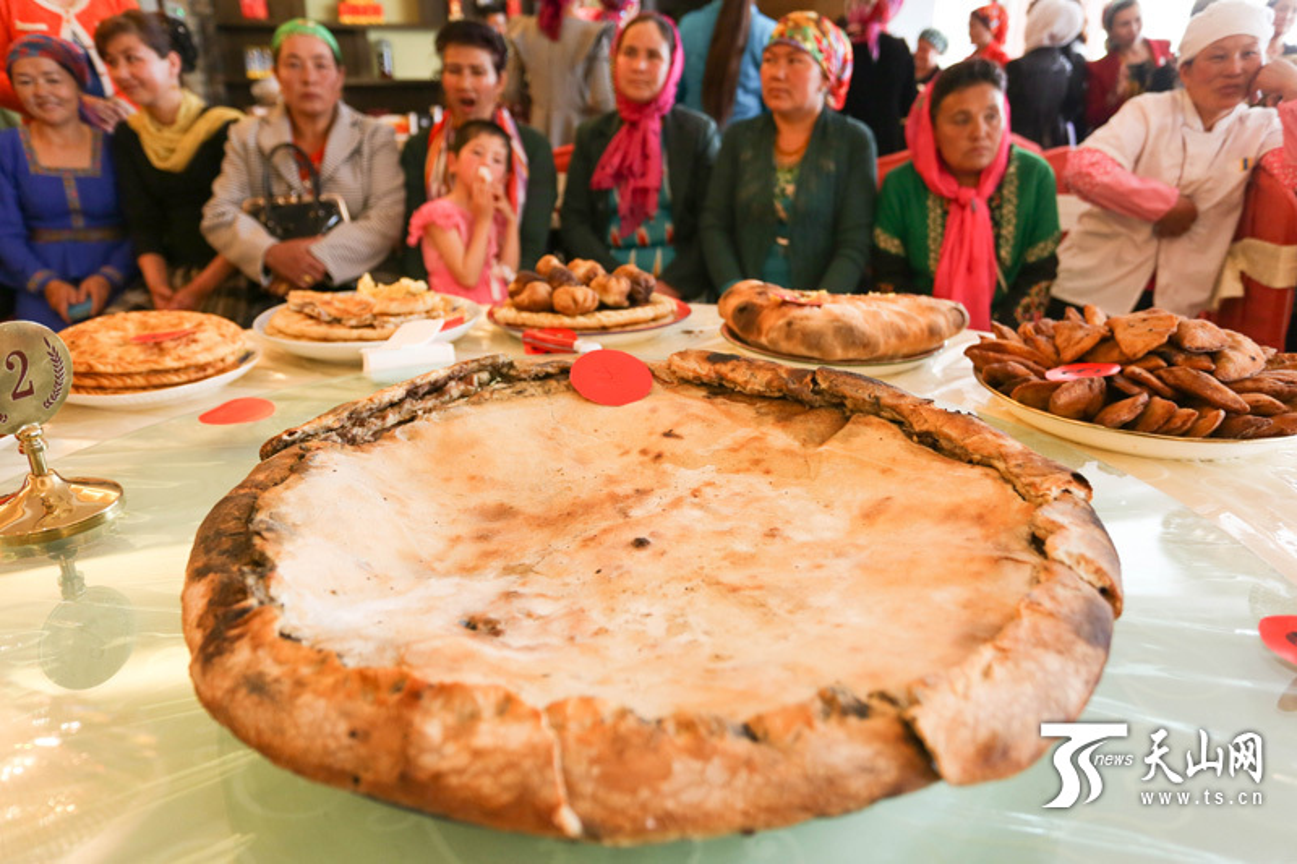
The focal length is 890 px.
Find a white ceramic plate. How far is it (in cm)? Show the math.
Location: (832, 363)
Endpoints: (725, 339), (936, 355)
Span in the image = √((936 - 725)² + (355 - 339)²) = 212 px
Real span ≈ 25.7 cm
Distance from the camera = focal length · real span / span in the image = 890 · 25.7 / 212 = 107.9 cm
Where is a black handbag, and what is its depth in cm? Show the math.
Location: (295, 205)
Endpoints: (261, 179), (334, 227)
Span in the image = √((334 - 261)² + (227 - 179)²) = 87 px
Real span ≈ 19.9 cm
Distance from the camera = focal length · real span / span in the image = 890 · 19.9 / 87 = 203.6 cm
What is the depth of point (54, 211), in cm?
221.4
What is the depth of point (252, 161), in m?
2.158
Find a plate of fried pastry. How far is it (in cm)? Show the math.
Location: (360, 318)
Endpoints: (253, 331), (480, 307)
Span in the image = √((480 - 253)² + (331 - 307)²) = 228 px
Real span ≈ 31.1 cm
Distance from the camera = focal length · real span / span in the image = 890 · 31.1 / 228 = 121.4 cm
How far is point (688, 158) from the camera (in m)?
2.263
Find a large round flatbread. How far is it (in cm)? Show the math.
Location: (650, 598)
Endpoints: (184, 605), (1117, 592)
Span in the image = √((1117 - 184)² + (605 - 592)²) = 933 px
Real span ≈ 60.0 cm
Distance from the camera = focal length · real span / span in the image = 890 · 60.0 / 933 = 57.2 cm
